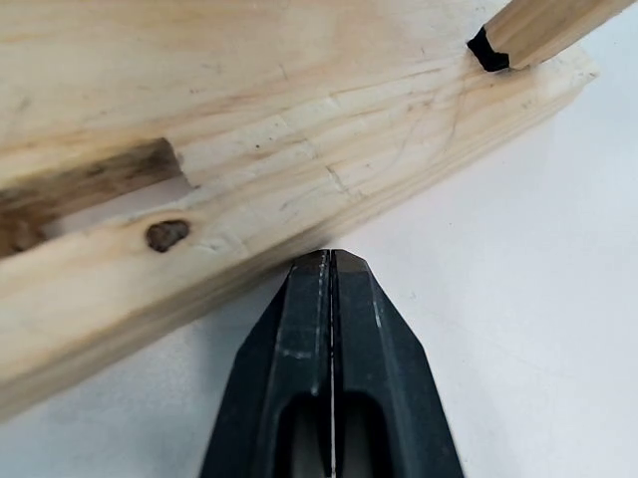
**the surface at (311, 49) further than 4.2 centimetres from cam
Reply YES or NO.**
YES

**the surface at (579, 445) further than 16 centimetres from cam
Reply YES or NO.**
NO

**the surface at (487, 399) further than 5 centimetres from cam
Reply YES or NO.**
YES

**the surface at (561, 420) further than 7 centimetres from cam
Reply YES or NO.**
YES

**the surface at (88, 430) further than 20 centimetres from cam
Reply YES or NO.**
NO

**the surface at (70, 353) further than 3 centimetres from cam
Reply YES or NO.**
YES

